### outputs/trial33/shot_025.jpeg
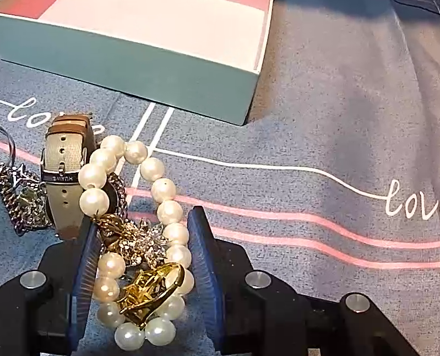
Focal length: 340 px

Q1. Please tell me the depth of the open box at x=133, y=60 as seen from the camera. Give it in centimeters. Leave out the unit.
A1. 19.5

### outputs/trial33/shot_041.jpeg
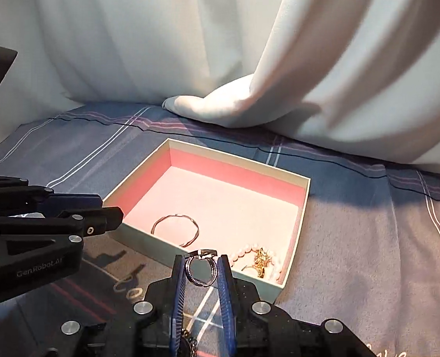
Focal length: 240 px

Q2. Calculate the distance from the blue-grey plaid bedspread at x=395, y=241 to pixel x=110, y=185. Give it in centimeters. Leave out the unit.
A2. 40.8

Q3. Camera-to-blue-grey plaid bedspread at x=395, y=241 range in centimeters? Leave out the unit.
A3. 24.3

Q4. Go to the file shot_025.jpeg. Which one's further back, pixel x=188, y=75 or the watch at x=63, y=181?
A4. pixel x=188, y=75

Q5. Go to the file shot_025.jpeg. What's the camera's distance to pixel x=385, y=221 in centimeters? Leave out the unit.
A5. 19.6

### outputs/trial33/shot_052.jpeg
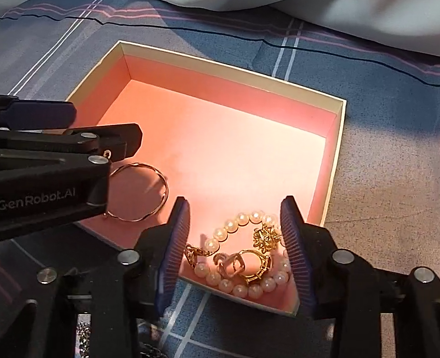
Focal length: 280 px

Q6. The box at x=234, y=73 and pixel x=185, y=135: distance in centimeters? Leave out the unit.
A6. 6.6

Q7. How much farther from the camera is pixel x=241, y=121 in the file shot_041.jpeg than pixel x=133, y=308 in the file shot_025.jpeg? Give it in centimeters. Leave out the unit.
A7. 30.2

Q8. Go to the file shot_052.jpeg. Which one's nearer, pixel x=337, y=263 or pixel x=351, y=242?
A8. pixel x=337, y=263

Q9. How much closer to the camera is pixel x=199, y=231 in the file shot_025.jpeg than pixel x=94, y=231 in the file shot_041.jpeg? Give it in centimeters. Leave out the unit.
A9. 3.5

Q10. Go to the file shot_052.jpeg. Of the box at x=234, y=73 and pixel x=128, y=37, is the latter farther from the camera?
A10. Yes.

